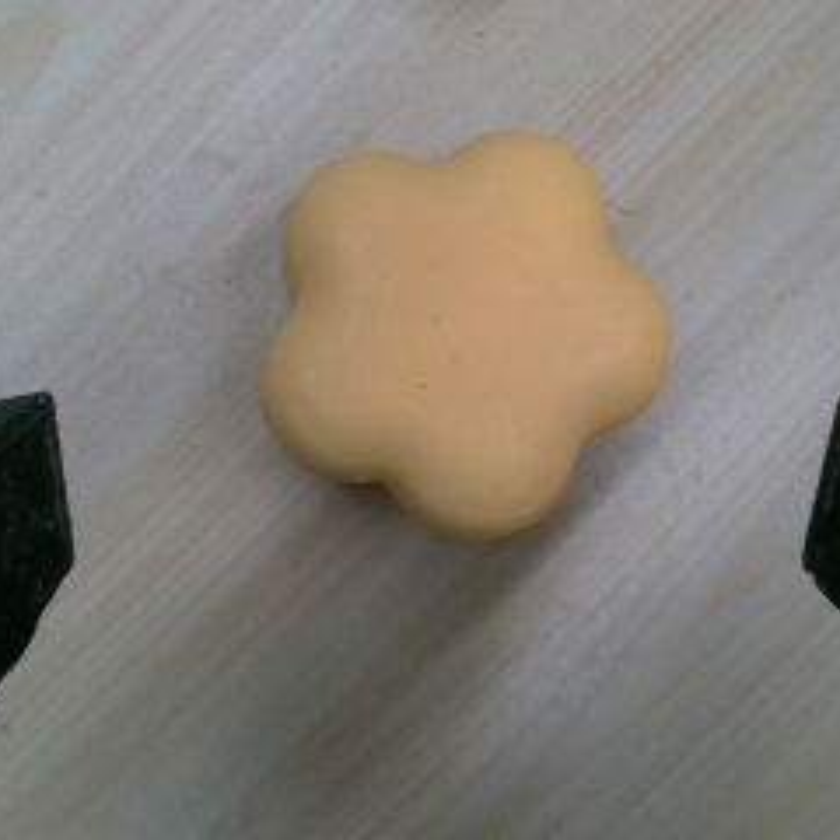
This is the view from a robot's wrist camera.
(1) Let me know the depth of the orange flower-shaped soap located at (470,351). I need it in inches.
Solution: Somewhere near 4.4 in.
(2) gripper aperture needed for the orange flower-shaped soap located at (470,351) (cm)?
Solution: I'd estimate 5.7 cm.
